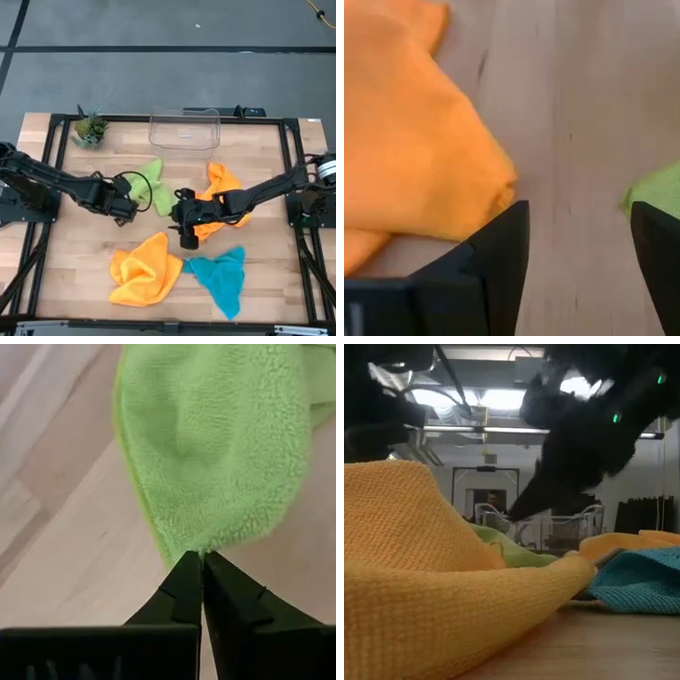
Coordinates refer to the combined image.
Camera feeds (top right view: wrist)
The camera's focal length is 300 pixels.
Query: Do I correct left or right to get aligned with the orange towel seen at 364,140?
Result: Left.
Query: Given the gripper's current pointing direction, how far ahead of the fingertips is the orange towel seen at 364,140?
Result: About 2.3 in.
